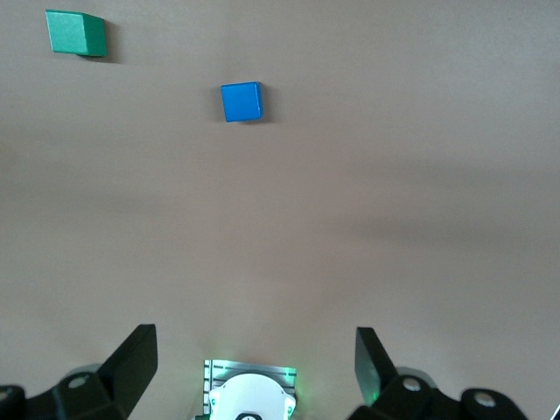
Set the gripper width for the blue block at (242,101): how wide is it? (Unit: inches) About 2.2 inches
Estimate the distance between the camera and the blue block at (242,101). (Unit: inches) About 18.5 inches
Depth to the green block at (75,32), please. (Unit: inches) About 17.3 inches
